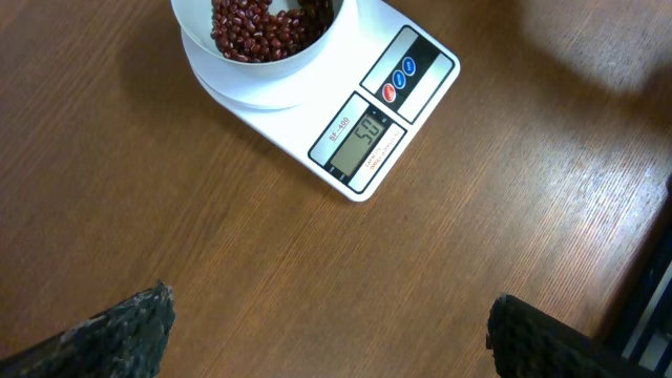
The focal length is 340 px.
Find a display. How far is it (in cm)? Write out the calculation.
Location: (368, 132)
Edges: (339, 169), (376, 120)
Span in the image = √((376 - 339)² + (169 - 120)²) = 61 px
Physical span ≈ 5.2 cm
Distance from the camera = focal length · physical span / span in the image = 340 · 5.2 / 61 = 29.0 cm
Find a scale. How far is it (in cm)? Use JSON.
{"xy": [341, 113], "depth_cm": 28.2}
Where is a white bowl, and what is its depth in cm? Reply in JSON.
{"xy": [288, 66], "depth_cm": 23.9}
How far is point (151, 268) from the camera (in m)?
0.29
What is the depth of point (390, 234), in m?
0.29
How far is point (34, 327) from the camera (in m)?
0.29
